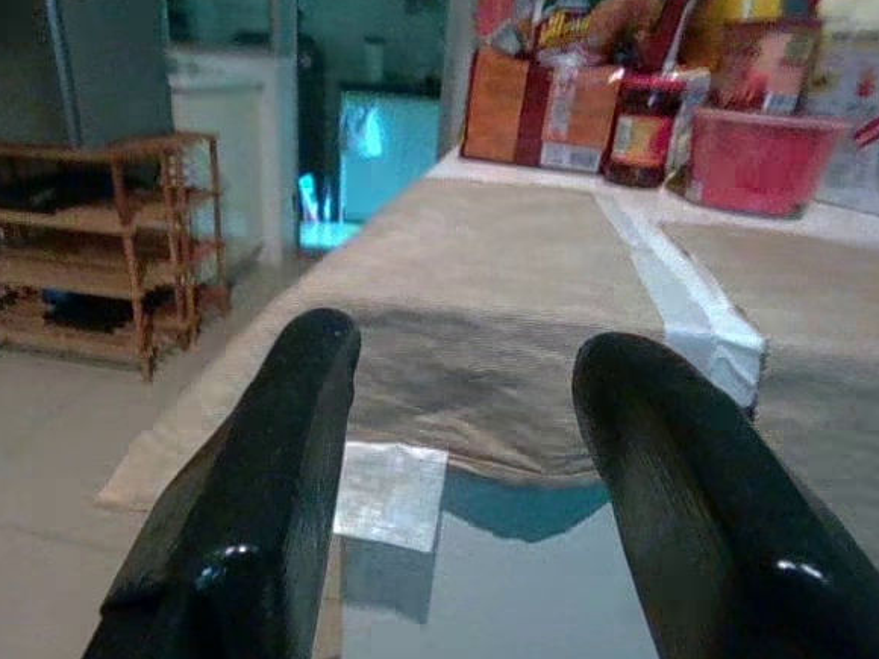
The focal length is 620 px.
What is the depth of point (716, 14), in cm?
62.3
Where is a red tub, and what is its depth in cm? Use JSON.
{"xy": [760, 156], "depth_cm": 50.9}
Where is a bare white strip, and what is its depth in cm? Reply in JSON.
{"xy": [676, 287], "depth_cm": 33.9}
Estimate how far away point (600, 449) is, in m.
0.098
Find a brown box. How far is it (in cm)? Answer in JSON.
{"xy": [540, 105], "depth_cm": 66.4}
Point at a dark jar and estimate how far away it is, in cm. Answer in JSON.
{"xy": [640, 126], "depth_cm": 60.7}
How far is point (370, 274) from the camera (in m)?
0.317
